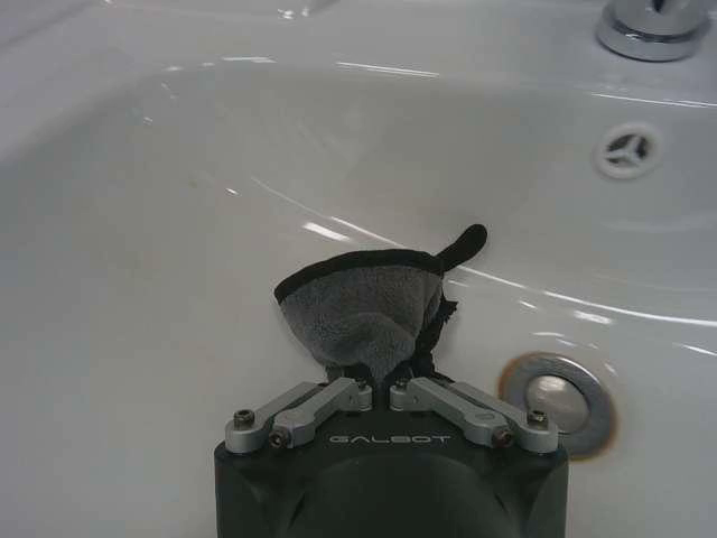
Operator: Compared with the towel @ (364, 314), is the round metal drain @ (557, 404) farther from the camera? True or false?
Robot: True.
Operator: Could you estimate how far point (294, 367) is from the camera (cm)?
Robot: 26.2 cm.
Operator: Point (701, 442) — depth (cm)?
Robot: 21.3 cm.
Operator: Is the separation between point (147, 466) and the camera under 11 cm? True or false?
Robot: False.
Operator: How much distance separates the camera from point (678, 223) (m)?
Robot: 0.217 m.
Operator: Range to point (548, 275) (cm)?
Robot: 24.8 cm.
